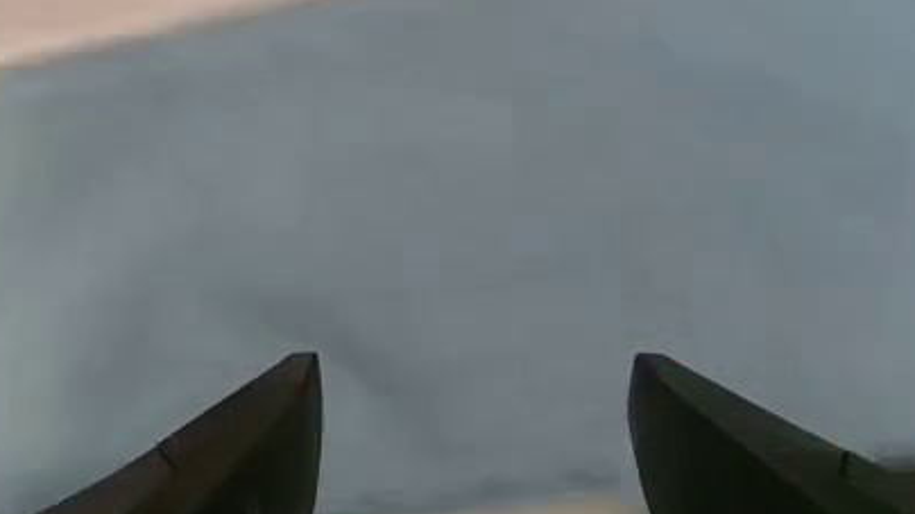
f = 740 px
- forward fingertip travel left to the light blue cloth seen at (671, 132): 6.3 in
